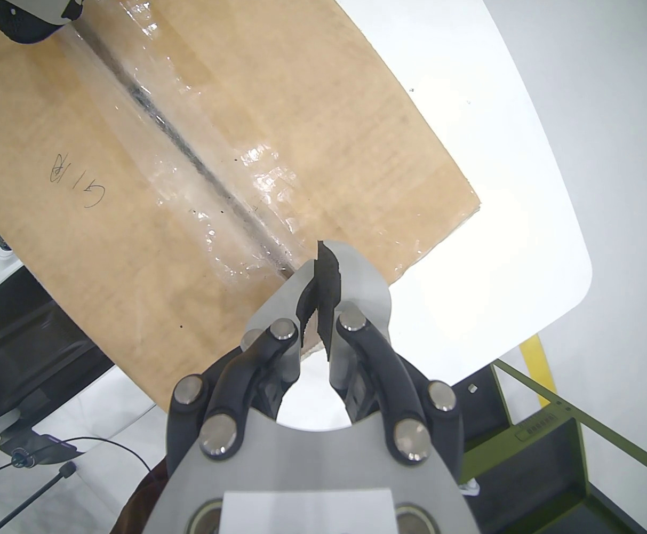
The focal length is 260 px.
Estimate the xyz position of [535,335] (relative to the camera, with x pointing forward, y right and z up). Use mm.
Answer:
(1065, 909, -298)

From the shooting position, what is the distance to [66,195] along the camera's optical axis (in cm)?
13.0

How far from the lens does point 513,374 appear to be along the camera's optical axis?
0.758 metres

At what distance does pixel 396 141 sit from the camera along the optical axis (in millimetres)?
146

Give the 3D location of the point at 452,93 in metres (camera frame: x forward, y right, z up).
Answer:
(0.305, 0.161, 0.217)

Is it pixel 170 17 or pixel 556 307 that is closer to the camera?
pixel 170 17

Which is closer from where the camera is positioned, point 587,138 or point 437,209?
point 437,209

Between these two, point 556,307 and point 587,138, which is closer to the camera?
point 556,307

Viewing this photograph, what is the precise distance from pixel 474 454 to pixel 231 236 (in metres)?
0.765

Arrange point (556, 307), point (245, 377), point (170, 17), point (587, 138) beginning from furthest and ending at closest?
point (587, 138) → point (556, 307) → point (170, 17) → point (245, 377)

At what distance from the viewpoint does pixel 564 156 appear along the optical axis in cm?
97.7

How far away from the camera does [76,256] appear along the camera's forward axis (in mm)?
135

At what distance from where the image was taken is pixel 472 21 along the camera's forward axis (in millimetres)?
295

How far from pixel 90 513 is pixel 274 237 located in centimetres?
162.8

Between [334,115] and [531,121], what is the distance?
1.129ft

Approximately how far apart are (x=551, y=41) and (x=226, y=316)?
60.92 inches

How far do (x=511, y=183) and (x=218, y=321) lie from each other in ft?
1.264

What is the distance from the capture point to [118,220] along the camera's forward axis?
5.31 inches

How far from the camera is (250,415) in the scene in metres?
0.063

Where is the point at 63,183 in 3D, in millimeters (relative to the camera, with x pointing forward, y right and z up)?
(129, -142, 45)

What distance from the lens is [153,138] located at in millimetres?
132

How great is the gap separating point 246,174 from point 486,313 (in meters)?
0.358

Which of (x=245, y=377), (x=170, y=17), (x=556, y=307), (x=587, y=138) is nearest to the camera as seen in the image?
(x=245, y=377)
